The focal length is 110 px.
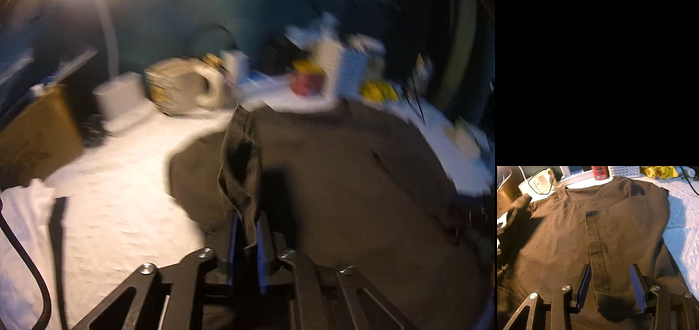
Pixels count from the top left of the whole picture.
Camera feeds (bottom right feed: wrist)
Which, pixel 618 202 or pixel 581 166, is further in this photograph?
pixel 581 166

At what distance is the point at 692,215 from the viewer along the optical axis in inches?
6.32

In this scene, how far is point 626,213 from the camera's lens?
194 millimetres

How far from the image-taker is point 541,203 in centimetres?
30.0

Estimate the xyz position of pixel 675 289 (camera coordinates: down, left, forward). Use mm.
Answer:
(50, -86, 101)

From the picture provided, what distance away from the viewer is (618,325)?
0.113 metres

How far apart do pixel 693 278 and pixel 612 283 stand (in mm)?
115

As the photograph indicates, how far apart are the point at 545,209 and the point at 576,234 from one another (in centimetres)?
15.6

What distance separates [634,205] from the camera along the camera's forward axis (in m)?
0.194

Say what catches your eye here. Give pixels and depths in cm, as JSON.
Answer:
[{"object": "yellow bag", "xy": [660, 170], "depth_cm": 22.5}, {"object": "red can", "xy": [599, 169], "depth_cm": 29.3}, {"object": "dark brown T-shirt", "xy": [567, 234], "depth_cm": 21.4}, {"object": "power strip", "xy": [577, 178], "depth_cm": 35.2}, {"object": "long vertical printed strip", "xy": [597, 249], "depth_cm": 17.7}]

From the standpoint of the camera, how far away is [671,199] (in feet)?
0.650

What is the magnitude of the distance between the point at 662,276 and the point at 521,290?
24.1 centimetres

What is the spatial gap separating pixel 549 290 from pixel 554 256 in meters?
0.062

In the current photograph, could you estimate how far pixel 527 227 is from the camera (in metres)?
0.271

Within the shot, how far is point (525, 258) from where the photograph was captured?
21.5 cm

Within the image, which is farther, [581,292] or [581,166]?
[581,166]

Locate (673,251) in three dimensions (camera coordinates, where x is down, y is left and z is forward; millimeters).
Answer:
(8, -113, 143)

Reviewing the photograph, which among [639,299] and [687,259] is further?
[687,259]
